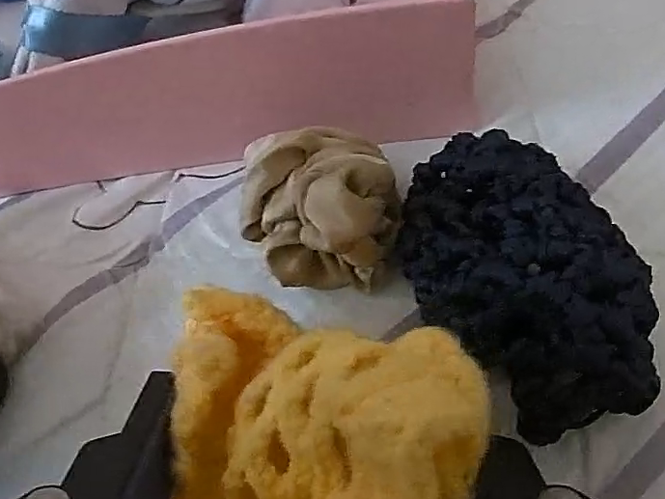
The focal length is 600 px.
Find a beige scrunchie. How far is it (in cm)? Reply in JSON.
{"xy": [321, 207], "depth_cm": 10.9}
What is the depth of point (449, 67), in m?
0.137
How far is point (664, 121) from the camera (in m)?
0.142
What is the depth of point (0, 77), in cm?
19.6
